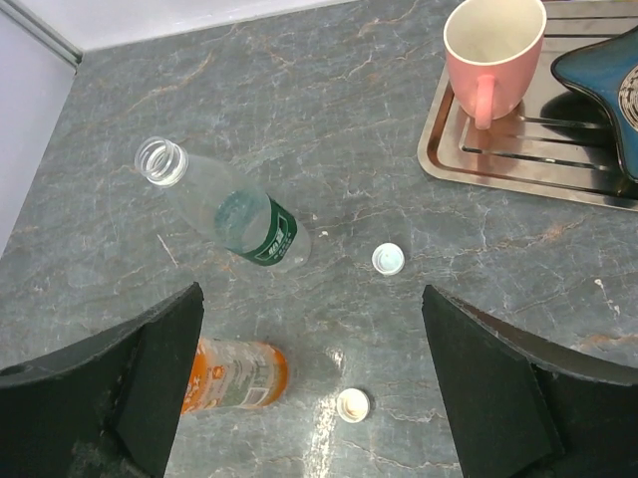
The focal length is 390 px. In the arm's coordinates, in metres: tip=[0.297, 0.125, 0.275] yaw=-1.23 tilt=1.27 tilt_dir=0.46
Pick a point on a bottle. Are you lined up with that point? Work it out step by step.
Bottle: pixel (217, 199)
Going straight down, the gripper lands at: (416, 352)
Error right in the image ≈ -0.114 m
Error up in the image ≈ 0.105 m
Image right, in the arm's axes = (cos(yaw), sin(yaw)) = (cos(-1.23), sin(-1.23)) = (0.334, -0.942)
Image up, in the arm's axes = (-sin(yaw), cos(yaw)) = (0.942, 0.334)
Move = error right × image right + error up × image up = -0.114 × (0.334, -0.942) + 0.105 × (0.942, 0.334) = (0.061, 0.142) m
Goal = tip + move = (0.297, 0.125) + (0.061, 0.142) = (0.358, 0.267) m
Length of the move = √(0.061² + 0.142²) = 0.155 m
Lined up (within 0.02 m)? 0.155 ≥ 0.02, so no
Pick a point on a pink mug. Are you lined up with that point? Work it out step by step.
Pink mug: pixel (492, 37)
Going straight down, the gripper lands at: (416, 352)
Error right in the image ≈ 0.114 m
Error up in the image ≈ 0.279 m
Image right, in the arm's axes = (cos(yaw), sin(yaw)) = (cos(-1.23), sin(-1.23)) = (0.334, -0.942)
Image up, in the arm's axes = (-sin(yaw), cos(yaw)) = (0.942, 0.334)
Move = error right × image right + error up × image up = 0.114 × (0.334, -0.942) + 0.279 × (0.942, 0.334) = (0.301, -0.014) m
Goal = tip + move = (0.297, 0.125) + (0.301, -0.014) = (0.598, 0.111) m
Length of the move = √(0.301² + (-0.014)²) = 0.301 m
Lined up (within 0.02 m)? 0.301 ≥ 0.02, so no
